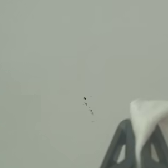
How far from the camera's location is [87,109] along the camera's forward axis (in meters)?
0.49

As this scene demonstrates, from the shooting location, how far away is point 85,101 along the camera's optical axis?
1.624ft

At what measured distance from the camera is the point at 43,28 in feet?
1.67

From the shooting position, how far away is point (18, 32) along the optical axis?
1.668 feet

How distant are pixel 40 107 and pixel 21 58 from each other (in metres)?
0.09

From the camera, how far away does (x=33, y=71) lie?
0.50 m

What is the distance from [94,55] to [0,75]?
16.2cm

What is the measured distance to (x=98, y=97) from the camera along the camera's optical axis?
1.623ft

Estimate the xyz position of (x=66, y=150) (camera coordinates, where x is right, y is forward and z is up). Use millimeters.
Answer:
(-31, 490, -118)

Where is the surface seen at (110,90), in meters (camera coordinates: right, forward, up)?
(0.048, 0.495, -0.011)

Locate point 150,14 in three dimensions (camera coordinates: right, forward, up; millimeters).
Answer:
(122, 507, 131)

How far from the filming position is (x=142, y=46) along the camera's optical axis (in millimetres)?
501

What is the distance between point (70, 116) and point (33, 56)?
0.401 ft

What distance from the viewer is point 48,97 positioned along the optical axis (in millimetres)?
501

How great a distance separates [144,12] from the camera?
507 mm

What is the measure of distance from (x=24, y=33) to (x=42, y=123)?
15.7cm

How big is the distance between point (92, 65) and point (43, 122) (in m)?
0.13
